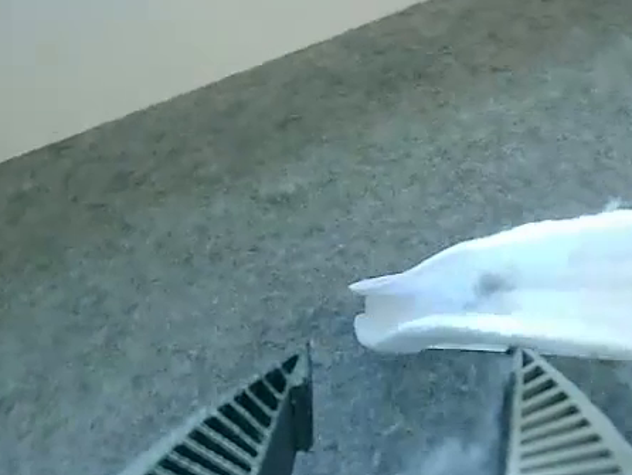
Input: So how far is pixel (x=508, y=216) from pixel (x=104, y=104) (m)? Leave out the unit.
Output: 0.272
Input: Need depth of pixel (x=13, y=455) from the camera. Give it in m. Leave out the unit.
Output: 0.316
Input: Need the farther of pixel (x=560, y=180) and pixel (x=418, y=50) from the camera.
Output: pixel (x=418, y=50)
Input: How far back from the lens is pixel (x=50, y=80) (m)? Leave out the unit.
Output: 0.411
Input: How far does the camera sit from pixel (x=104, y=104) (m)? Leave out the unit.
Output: 0.436
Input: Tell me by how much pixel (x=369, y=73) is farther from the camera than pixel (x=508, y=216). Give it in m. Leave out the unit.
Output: 0.108
